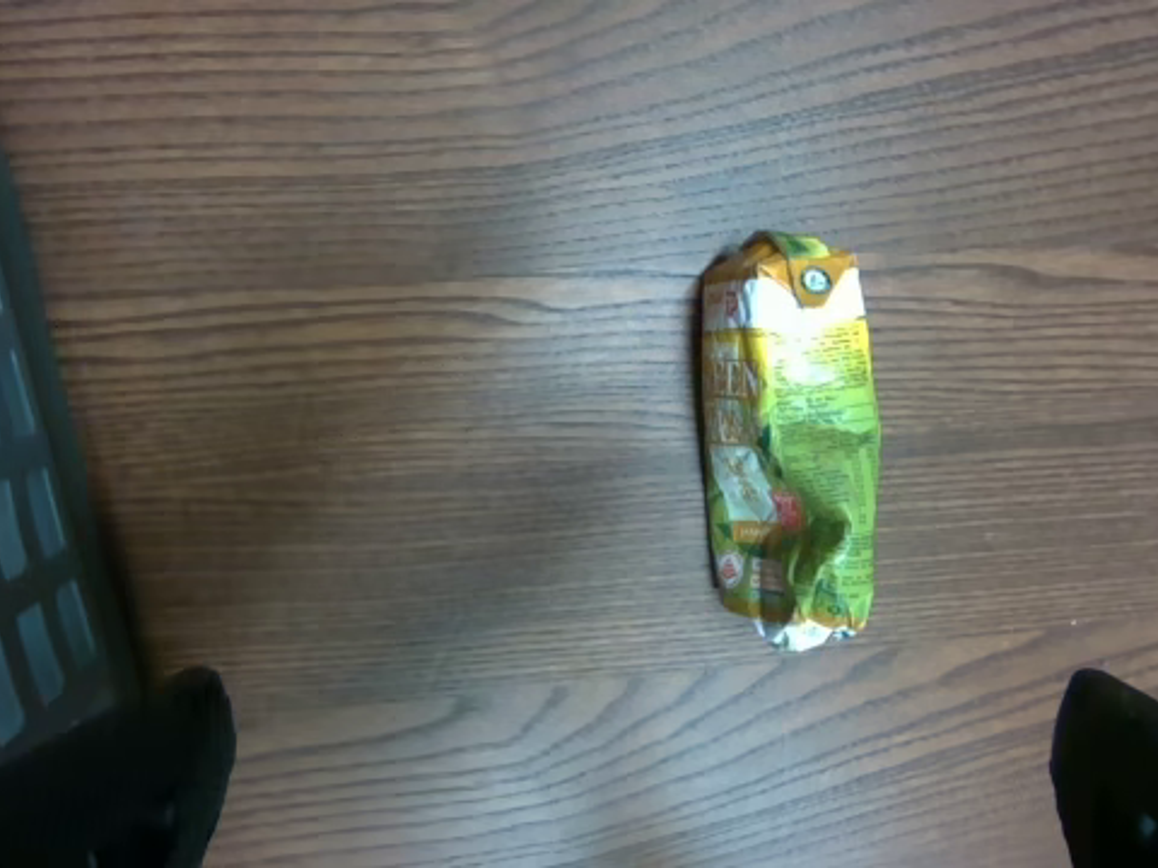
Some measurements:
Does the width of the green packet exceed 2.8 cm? yep
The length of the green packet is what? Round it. 14 cm
